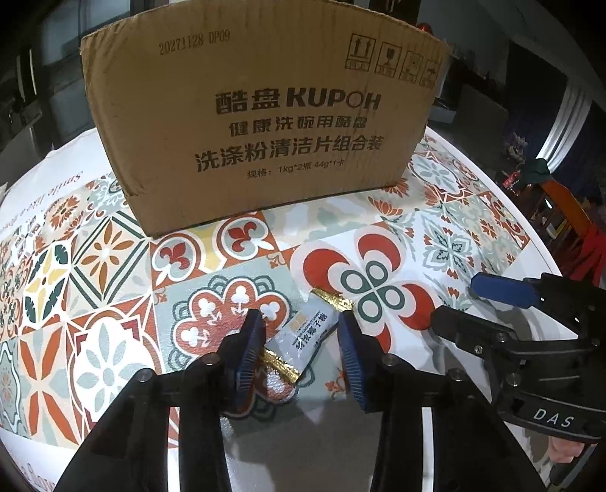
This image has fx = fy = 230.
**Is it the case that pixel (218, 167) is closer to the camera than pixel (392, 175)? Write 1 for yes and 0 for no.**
1

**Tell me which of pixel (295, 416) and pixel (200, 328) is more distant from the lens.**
pixel (200, 328)

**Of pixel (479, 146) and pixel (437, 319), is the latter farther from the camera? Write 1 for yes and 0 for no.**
0

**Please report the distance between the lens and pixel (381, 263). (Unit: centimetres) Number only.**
15.9

